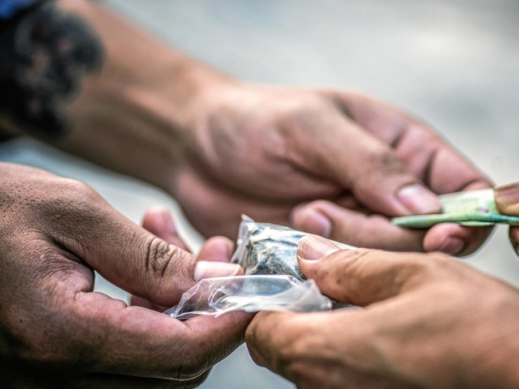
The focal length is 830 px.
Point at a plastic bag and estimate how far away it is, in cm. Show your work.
Location: (260, 278)
Edges: (164, 311), (353, 247)
Span in pixels = √((353 - 164)² + (311 - 247)²) = 200 px
True span ≈ 10.4 cm
Depth = focal length × true span / span in pixels = 830 × 10.4 / 200 = 43.2 cm
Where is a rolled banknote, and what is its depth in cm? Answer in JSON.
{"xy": [491, 215], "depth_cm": 49.8}
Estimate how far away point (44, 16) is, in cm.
68.4
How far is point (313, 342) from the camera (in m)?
0.38
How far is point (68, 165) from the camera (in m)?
0.74
